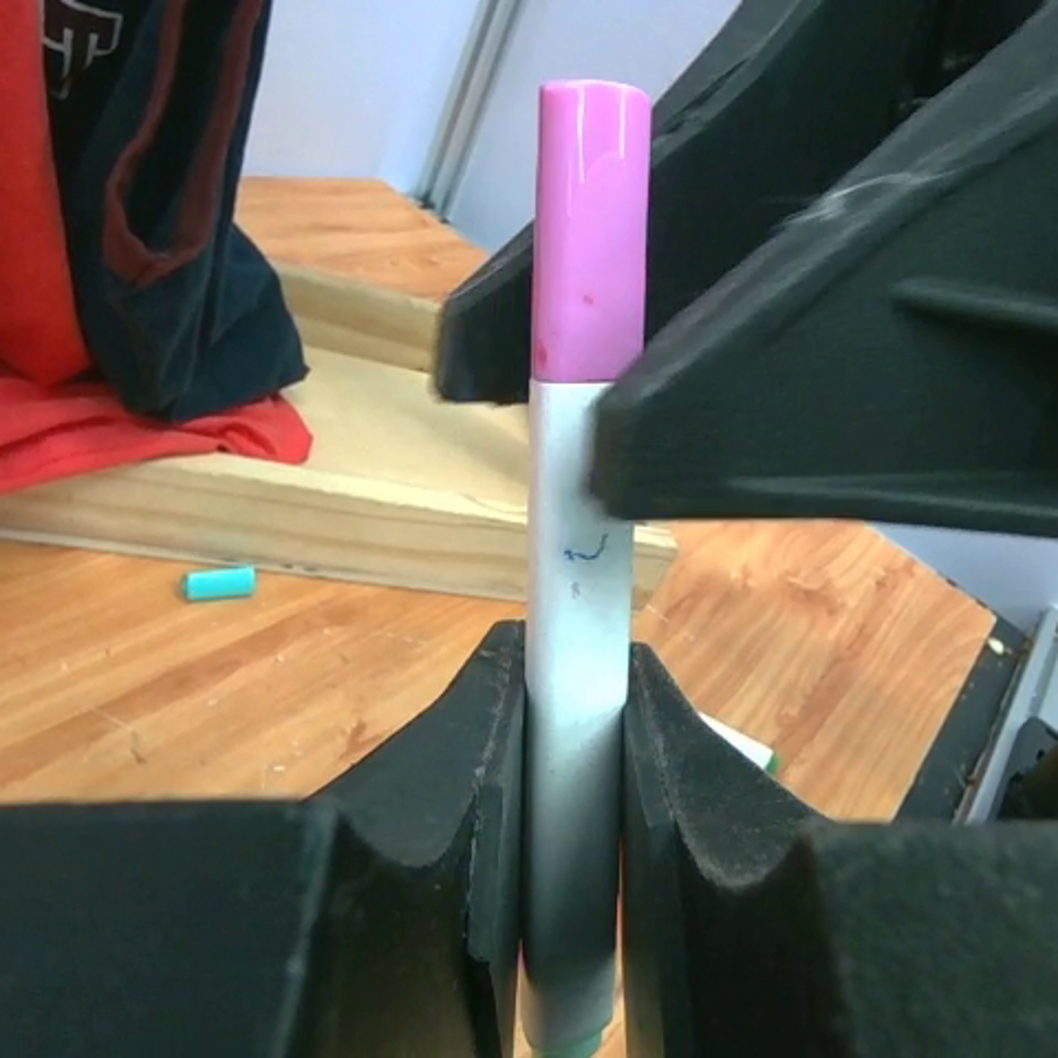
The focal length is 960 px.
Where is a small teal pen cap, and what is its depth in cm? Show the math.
Pixel: (230, 583)
Edges: (183, 587), (253, 581)
Size in the image = √((253 - 183)² + (587 - 581)²) = 70 px
Actual size ≈ 3.0 cm
Depth = focal length × actual size / size in the image = 960 × 3.0 / 70 = 41.1 cm
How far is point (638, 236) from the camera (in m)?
0.099
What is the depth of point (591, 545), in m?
0.104
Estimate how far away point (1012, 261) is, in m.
0.100
